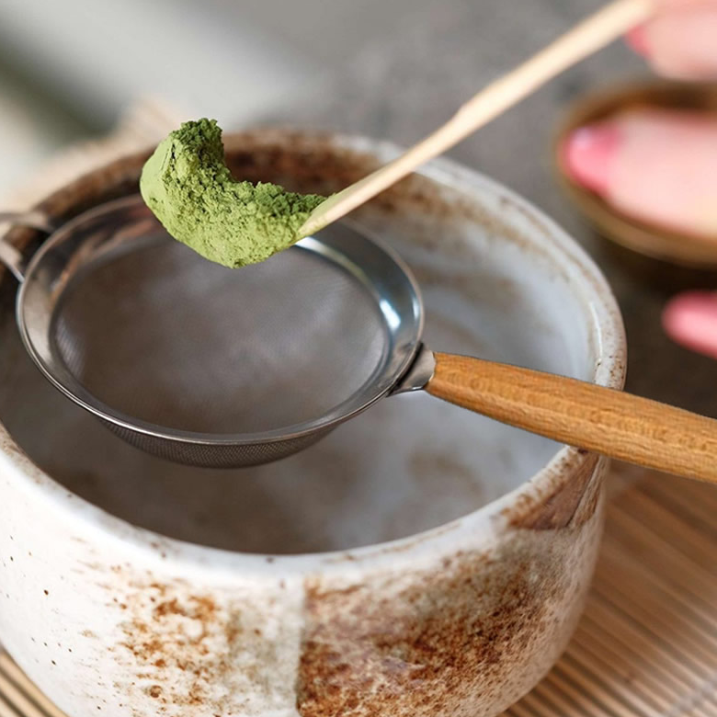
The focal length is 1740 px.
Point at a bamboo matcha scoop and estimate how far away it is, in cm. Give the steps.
Position in the image: (294, 217)
Endpoints: (165, 228), (651, 11)
Apparent size = √((651 - 165)² + (228 - 11)²) = 532 px
Actual size ≈ 9.5 cm
Depth = focal length × actual size / apparent size = 1740 × 9.5 / 532 = 31.1 cm
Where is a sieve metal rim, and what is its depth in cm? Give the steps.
Position in the image: (294, 432)
Endpoints: (18, 322), (421, 338)
Apparent size = √((421 - 18)² + (338 - 322)²) = 403 px
Actual size ≈ 7.8 cm
Depth = focal length × actual size / apparent size = 1740 × 7.8 / 403 = 33.7 cm
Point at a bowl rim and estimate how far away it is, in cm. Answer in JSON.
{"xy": [314, 561], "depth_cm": 28.1}
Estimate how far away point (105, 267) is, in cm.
36.5
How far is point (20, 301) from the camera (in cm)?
33.6
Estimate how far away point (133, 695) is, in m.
0.30
